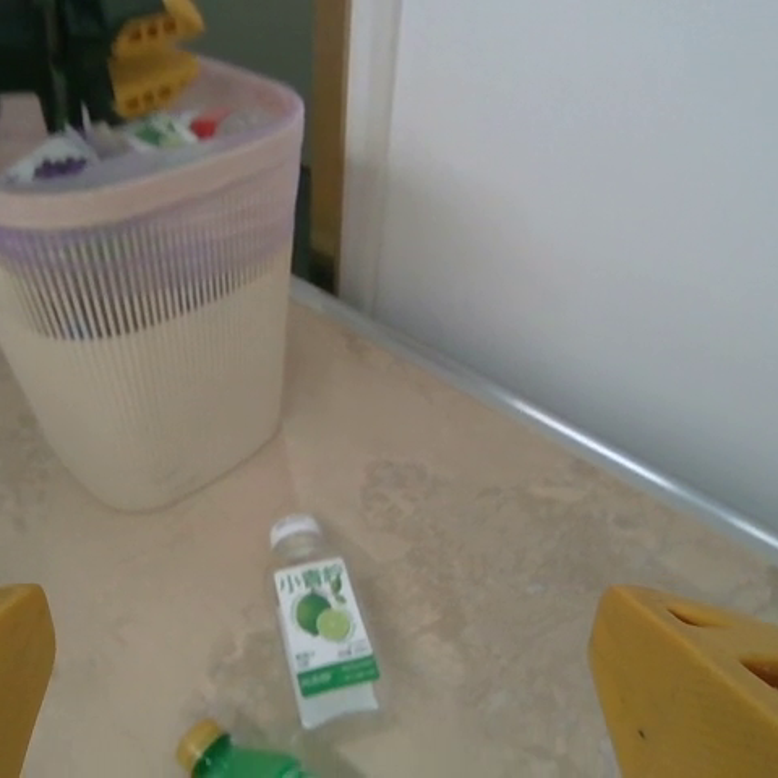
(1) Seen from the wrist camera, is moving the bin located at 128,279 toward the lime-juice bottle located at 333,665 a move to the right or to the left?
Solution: right
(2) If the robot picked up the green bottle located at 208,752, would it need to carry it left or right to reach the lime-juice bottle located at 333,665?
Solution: right
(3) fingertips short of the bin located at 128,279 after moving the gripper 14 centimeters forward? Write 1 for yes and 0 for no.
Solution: 1
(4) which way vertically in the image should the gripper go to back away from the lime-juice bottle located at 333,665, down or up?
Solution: up
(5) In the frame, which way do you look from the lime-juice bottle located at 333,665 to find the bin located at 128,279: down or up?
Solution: up
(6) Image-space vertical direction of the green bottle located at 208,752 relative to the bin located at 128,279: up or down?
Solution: down
